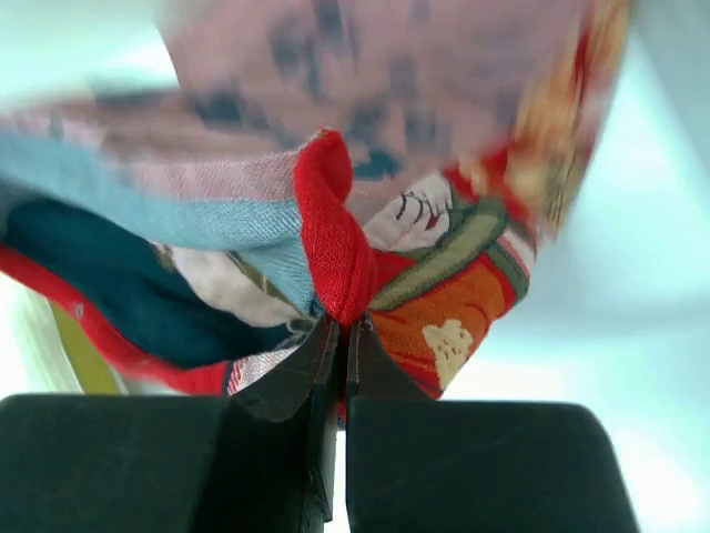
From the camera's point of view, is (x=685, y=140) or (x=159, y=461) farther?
(x=685, y=140)

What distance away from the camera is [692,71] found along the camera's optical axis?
34.6cm

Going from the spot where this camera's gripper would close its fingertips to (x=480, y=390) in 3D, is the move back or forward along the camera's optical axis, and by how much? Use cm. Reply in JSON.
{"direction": "forward", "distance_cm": 22.1}

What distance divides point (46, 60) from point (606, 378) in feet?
2.314

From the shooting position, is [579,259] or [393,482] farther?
[579,259]

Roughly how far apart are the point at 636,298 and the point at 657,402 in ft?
0.259

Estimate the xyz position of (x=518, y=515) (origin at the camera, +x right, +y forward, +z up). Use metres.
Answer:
(0.010, 0.028, -0.017)

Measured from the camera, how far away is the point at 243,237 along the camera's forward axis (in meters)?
0.174

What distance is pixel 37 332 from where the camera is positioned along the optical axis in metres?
0.449

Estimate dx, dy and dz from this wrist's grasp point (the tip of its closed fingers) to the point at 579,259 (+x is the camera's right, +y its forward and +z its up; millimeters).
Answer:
(182, 206, 22)

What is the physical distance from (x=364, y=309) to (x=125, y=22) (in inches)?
22.50

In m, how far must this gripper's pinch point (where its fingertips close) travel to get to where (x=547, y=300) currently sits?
0.263

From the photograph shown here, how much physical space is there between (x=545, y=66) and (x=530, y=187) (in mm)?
117

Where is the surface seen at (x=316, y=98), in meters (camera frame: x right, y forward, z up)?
(-0.048, 0.435, 0.165)

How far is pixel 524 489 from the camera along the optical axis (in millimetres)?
29

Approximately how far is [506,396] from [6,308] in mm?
515

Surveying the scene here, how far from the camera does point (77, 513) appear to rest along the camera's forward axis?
28mm

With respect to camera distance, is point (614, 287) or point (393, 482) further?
point (614, 287)

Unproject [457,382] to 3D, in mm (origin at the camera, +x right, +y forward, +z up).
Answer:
(81, 378, -104)

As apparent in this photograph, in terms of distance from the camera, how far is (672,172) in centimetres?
33.9

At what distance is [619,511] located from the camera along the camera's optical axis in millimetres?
29

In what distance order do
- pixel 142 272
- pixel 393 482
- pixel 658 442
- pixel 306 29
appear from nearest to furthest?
1. pixel 393 482
2. pixel 142 272
3. pixel 658 442
4. pixel 306 29

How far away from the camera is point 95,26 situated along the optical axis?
1.680 ft

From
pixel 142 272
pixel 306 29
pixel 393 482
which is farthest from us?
pixel 306 29

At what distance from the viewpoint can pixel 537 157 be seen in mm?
359

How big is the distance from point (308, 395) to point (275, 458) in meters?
0.028

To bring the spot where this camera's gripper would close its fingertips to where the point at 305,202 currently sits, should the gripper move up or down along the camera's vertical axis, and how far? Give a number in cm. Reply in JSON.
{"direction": "up", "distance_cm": 3.9}
